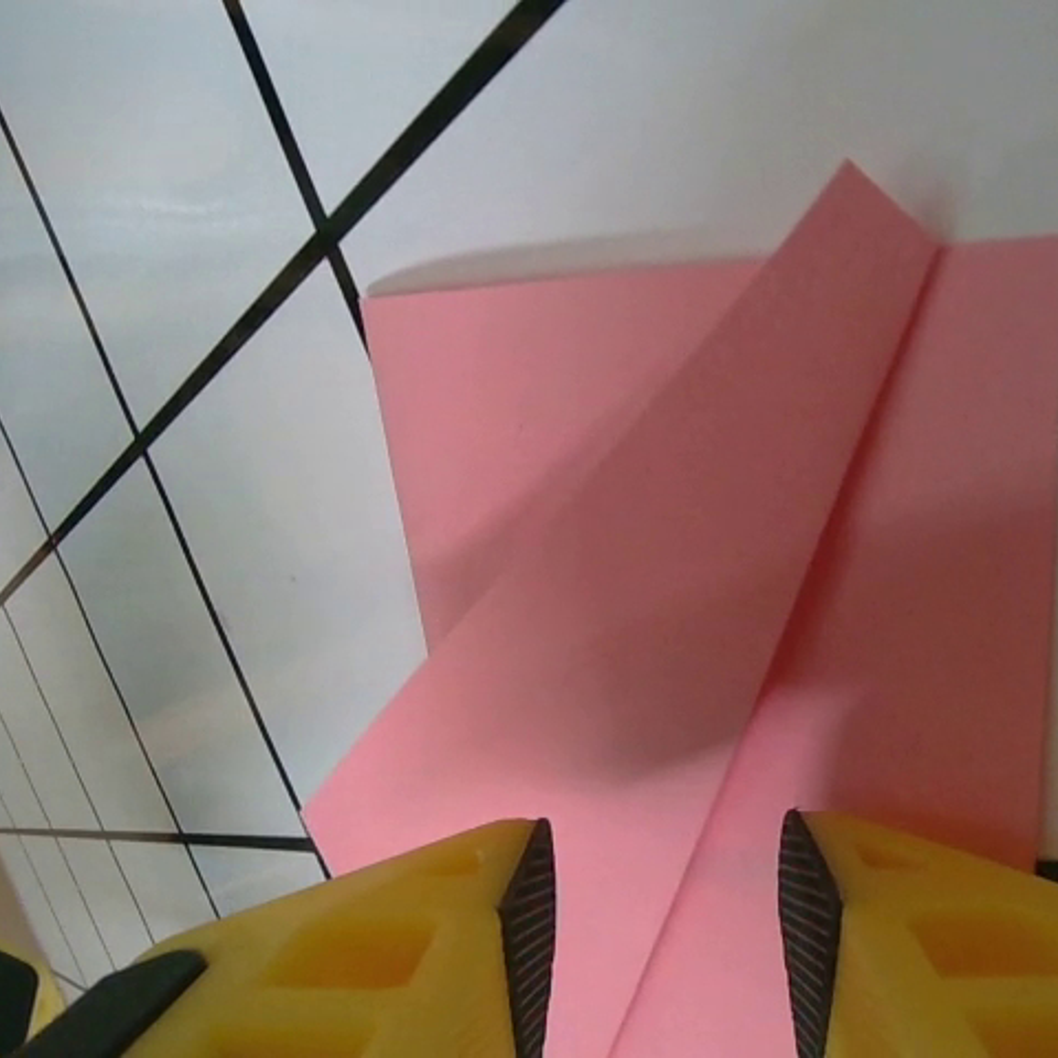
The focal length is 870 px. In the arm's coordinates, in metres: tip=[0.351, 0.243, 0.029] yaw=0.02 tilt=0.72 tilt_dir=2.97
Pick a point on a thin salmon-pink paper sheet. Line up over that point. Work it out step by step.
Thin salmon-pink paper sheet: pixel (682, 497)
Where the gripper would land: (756, 788)
Error right in the image ~ -0.009 m
Error up in the image ~ 0.035 m
Image right, in the arm's axes = (cos(yaw), sin(yaw)) = (cos(0.02), sin(0.02)) = (1.000, 0.020)
Image up, in the arm's axes = (-sin(yaw), cos(yaw)) = (-0.020, 1.000)
Move = error right * image right + error up * image up = -0.009 * (1.000, 0.020) + 0.035 * (-0.020, 1.000) = (-0.010, 0.035) m
Goal = tip + move = (0.351, 0.243) + (-0.010, 0.035) = (0.341, 0.278) m
Length of the move = sqrt((-0.010)**2 + 0.035**2) = 0.036 m
Lined up before the move (within 0.02 m)? 0.036 >= 0.02, so no
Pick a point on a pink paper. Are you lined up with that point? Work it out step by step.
Pink paper: pixel (902, 715)
Where the gripper would land: (756, 788)
Error right in the image ~ 0.017 m
Error up in the image ~ 0.017 m
Image right, in the arm's axes = (cos(yaw), sin(yaw)) = (cos(0.02), sin(0.02)) = (1.000, 0.020)
Image up, in the arm's axes = (-sin(yaw), cos(yaw)) = (-0.020, 1.000)
Move = error right * image right + error up * image up = 0.017 * (1.000, 0.020) + 0.017 * (-0.020, 1.000) = (0.017, 0.017) m
Goal = tip + move = (0.351, 0.243) + (0.017, 0.017) = (0.368, 0.260) m
Length of the move = sqrt(0.017**2 + 0.017**2) = 0.024 m
Lined up (within 0.02 m)? 0.024 >= 0.02, so no
